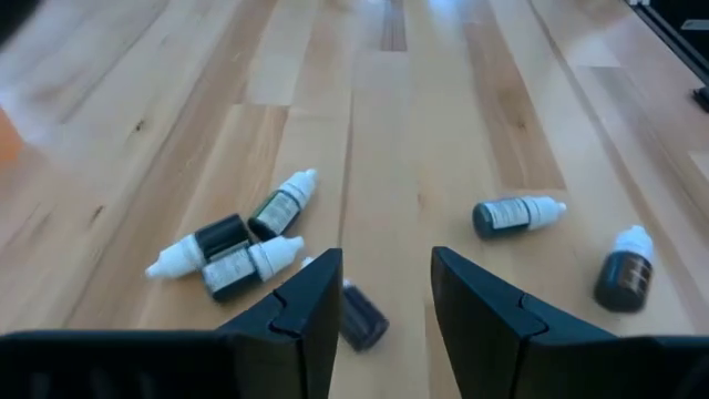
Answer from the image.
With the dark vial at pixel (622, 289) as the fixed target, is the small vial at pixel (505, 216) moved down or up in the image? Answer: Down.
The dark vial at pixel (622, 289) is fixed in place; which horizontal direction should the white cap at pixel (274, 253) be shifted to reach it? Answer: Right.
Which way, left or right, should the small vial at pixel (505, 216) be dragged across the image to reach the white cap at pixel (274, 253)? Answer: Left.
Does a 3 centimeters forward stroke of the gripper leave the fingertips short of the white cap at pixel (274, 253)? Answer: Yes.
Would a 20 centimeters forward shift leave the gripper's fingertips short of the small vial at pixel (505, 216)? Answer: No.
